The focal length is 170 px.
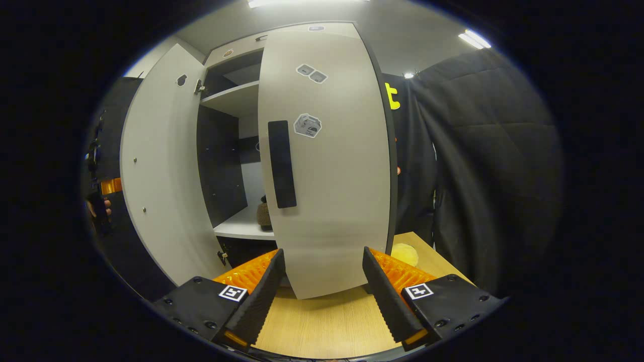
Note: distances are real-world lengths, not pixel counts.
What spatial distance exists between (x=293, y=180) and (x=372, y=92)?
0.242m

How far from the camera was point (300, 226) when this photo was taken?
0.906ft

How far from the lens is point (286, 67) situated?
0.221 meters

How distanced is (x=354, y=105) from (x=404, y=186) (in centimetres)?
93.0

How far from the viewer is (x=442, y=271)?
0.425 metres

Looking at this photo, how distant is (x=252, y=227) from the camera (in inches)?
16.30

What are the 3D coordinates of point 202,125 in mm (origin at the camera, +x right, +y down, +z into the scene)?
(-378, -211, 366)

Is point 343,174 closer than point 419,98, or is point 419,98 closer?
point 343,174

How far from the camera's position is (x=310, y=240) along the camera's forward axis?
286 mm

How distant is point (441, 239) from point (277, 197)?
104.3 cm

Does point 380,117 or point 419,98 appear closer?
point 380,117

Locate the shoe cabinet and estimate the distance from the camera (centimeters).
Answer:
(229, 100), 40.8 centimeters

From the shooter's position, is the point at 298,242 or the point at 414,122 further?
the point at 414,122

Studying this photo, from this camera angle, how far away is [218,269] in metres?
0.345

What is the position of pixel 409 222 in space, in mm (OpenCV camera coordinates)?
(624, 311, 1005)

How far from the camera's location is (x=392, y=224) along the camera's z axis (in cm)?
31.0

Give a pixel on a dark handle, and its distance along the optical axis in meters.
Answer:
(282,163), 0.244 meters

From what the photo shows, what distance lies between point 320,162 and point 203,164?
0.379 m

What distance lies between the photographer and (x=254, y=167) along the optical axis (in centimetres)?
63.5
